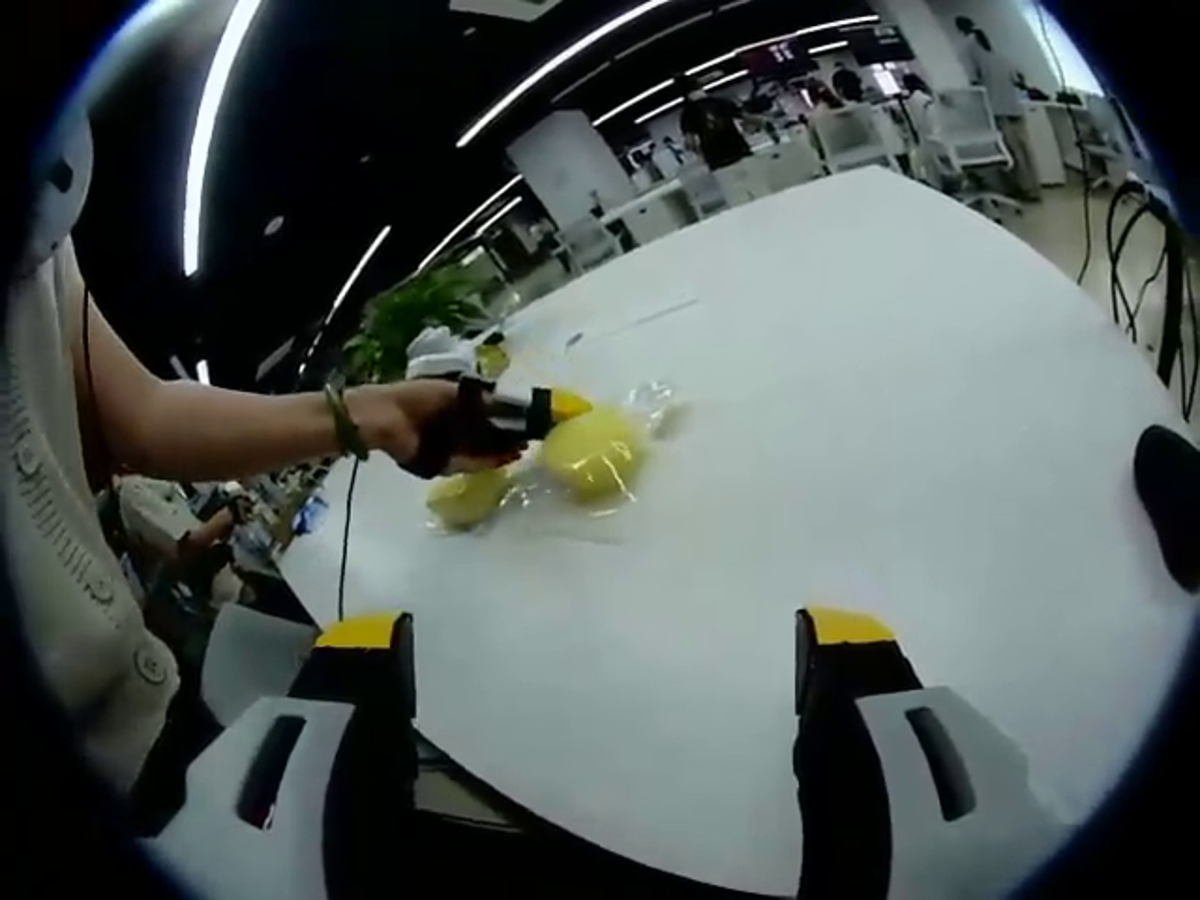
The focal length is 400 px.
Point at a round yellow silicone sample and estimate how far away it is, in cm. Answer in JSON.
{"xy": [593, 454], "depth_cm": 29.9}
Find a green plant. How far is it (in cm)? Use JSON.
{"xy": [426, 300], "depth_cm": 84.5}
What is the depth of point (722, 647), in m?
0.17
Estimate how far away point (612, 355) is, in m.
0.54
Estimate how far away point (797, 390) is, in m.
0.27
